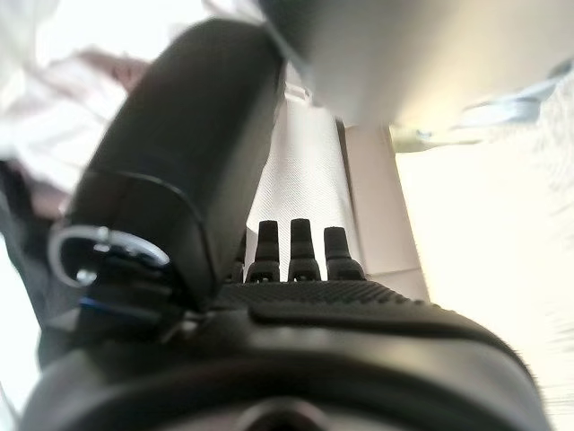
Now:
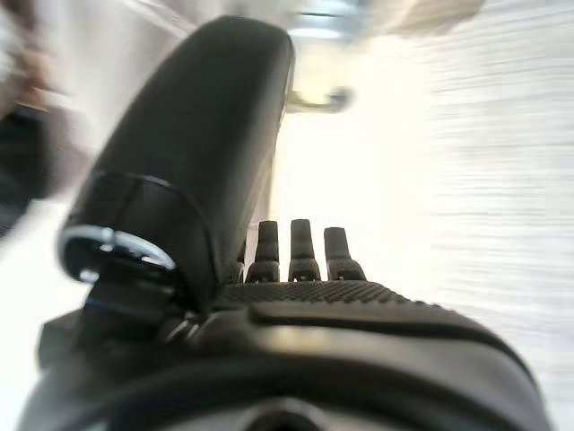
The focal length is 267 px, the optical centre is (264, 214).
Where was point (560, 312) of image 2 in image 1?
out of view
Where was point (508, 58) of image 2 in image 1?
out of view
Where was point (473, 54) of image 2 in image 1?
out of view
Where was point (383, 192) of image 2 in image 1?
[546, 204]
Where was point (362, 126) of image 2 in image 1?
[492, 135]
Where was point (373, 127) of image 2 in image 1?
[507, 133]
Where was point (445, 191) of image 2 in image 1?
out of view
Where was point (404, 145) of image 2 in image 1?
[557, 143]
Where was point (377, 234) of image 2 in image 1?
[553, 257]
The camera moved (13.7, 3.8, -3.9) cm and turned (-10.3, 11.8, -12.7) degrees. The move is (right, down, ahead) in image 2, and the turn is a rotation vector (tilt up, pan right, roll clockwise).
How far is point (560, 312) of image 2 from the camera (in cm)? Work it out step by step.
In image 1: out of view, so can't triangulate
Depth ~ 55.5 cm
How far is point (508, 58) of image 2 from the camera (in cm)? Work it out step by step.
In image 1: out of view, so can't triangulate
Depth ~ 49.8 cm
